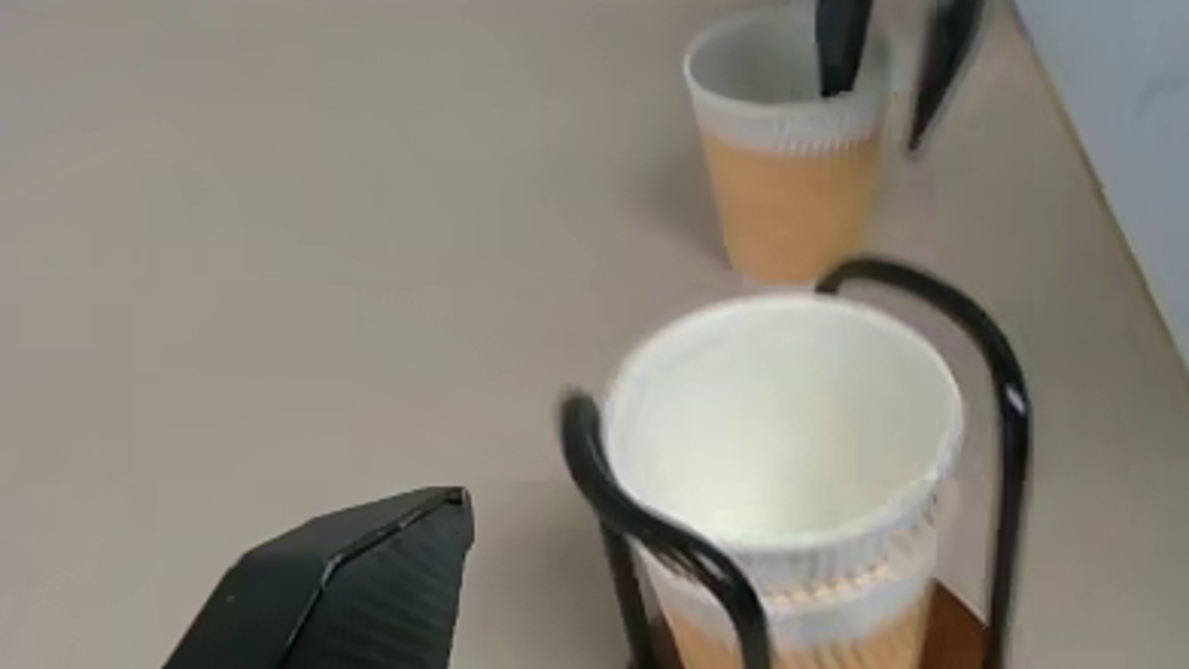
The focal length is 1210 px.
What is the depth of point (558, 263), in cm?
46.1
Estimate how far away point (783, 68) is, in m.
0.425
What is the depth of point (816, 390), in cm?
27.8
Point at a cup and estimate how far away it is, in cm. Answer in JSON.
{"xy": [792, 150], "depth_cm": 39.2}
